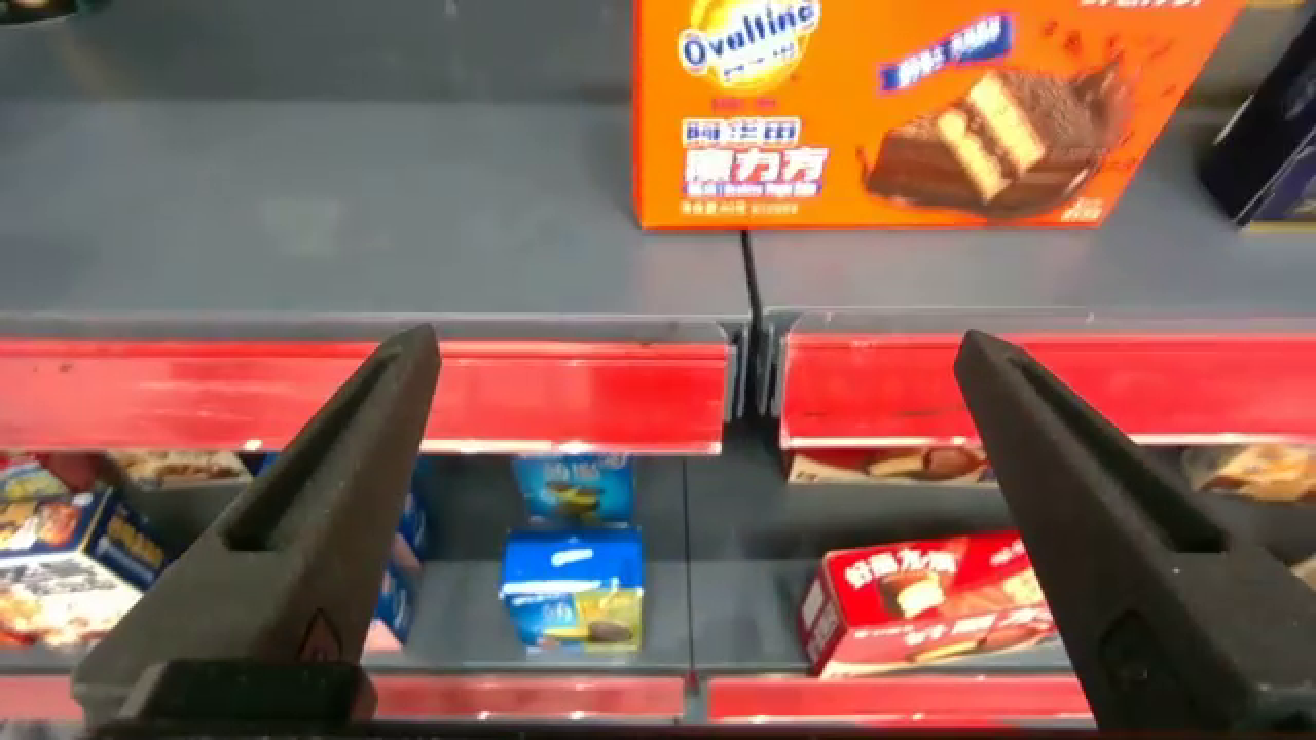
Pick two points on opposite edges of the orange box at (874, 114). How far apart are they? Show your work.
Physical size ≈ 17.1 cm
Opposite edges: (636, 114), (1171, 114)
Apparent size = 1171 - 636 = 535 px
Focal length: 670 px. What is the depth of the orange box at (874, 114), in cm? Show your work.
Depth = focal length · physical size / apparent size = 670 · 17.1 / 535 = 21.4 cm
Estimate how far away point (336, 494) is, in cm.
8.3
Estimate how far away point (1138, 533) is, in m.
0.078
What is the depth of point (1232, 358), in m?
0.220
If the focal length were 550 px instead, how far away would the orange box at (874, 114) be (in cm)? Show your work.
Depth = focal length · physical size / apparent size = 550 · 17.1 / 535 = 17.6 cm
